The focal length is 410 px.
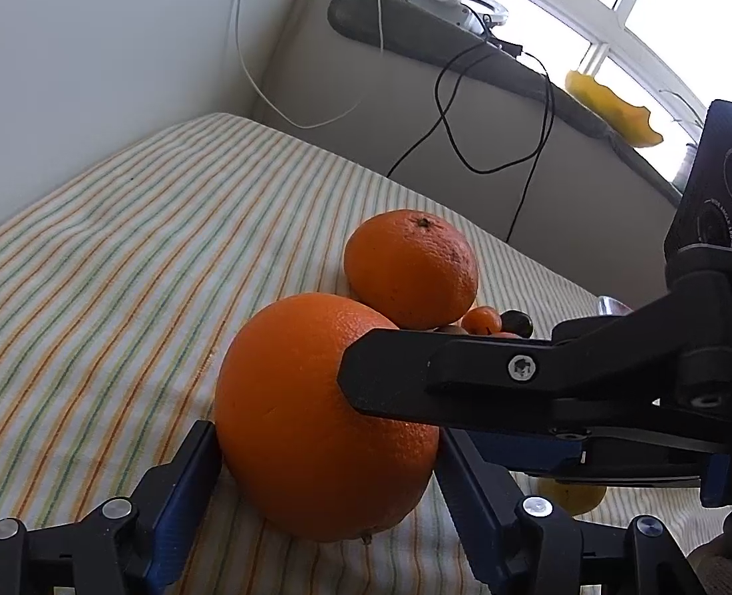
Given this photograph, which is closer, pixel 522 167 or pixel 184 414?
pixel 184 414

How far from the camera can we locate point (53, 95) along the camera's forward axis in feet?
0.484

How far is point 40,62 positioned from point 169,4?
0.387ft

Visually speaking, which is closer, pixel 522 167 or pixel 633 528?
pixel 633 528

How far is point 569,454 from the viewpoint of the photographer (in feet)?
0.364

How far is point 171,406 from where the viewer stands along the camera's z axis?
0.125 meters

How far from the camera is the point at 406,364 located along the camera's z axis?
8.2cm

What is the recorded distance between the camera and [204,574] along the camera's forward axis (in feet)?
0.293

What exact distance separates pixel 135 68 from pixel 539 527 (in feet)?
1.010

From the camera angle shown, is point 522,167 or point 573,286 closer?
point 573,286

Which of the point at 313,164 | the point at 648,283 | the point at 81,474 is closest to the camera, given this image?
the point at 81,474

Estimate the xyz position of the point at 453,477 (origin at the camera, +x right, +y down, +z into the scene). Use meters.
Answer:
(0.023, 0.045, 0.095)

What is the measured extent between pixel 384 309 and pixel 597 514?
0.165m

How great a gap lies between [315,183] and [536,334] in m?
0.208

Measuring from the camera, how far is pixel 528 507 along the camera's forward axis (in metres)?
0.073

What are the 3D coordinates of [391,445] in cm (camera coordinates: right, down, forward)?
(0.6, 3.4, 8.9)

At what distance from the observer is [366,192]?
1.122ft

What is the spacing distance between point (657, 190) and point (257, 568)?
71.7 centimetres

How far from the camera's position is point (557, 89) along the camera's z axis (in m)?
0.479

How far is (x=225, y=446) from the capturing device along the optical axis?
97 millimetres

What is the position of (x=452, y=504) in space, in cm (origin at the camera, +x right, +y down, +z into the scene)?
(2.3, 5.3, 9.4)

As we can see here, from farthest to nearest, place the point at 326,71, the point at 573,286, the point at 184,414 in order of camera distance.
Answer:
1. the point at 326,71
2. the point at 573,286
3. the point at 184,414

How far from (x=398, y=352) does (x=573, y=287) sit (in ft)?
1.335
